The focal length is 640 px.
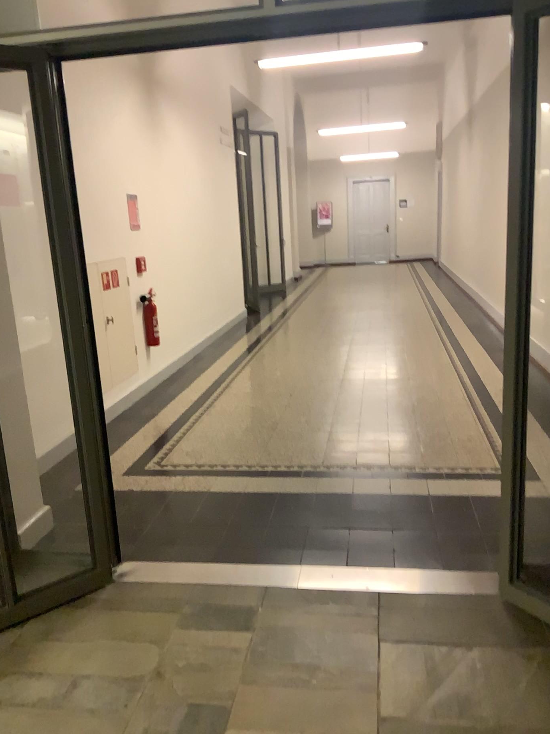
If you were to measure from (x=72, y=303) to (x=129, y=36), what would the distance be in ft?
3.29

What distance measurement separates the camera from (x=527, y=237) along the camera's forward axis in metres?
2.11

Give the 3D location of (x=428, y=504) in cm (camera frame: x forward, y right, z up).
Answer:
(337, 81, -73)

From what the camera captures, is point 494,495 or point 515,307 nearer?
point 515,307

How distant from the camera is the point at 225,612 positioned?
253 centimetres

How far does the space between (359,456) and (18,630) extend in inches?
89.7

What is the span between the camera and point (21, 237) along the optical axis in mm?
3964

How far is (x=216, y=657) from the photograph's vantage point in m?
2.27

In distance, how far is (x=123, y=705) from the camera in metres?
2.07

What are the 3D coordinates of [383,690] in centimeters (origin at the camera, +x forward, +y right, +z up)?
(207, 35, -104)

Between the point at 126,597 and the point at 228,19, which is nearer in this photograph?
the point at 228,19

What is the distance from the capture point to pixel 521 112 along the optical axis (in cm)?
204

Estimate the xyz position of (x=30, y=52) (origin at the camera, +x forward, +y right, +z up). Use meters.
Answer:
(2.30, -0.89, 1.14)

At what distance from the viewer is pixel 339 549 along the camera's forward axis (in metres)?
2.94

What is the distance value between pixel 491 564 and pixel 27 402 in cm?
279

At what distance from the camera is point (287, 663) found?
7.26ft

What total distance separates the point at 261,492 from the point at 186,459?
751mm

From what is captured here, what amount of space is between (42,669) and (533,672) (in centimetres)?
167

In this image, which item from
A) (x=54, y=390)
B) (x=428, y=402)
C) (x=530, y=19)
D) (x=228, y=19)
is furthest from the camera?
(x=428, y=402)

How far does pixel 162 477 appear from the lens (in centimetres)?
391

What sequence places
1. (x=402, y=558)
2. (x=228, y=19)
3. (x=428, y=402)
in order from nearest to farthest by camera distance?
(x=228, y=19) → (x=402, y=558) → (x=428, y=402)

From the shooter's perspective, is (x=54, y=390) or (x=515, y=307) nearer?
(x=515, y=307)

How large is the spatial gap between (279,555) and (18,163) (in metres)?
2.72
